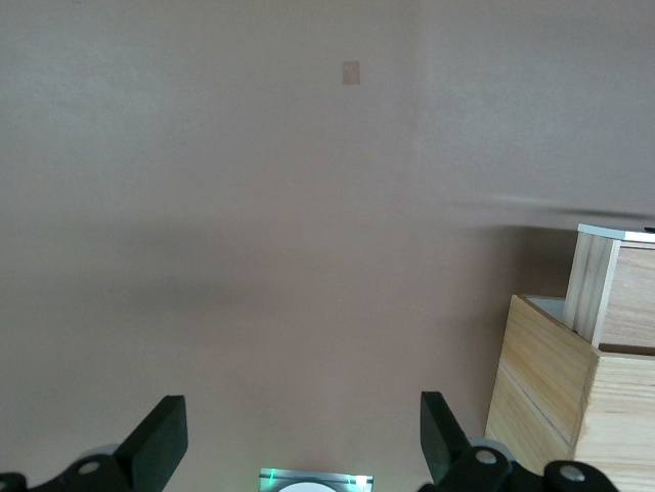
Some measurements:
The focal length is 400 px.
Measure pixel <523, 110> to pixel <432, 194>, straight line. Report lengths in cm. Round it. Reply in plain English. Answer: The vector from pixel <523, 110> to pixel <432, 194> has a length of 17 centimetres.
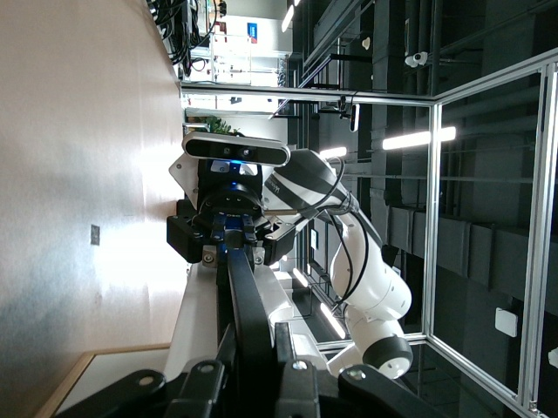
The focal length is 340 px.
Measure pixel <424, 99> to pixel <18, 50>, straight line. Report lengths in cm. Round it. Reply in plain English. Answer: The vector from pixel <424, 99> to pixel <18, 50> has a length of 159 centimetres.
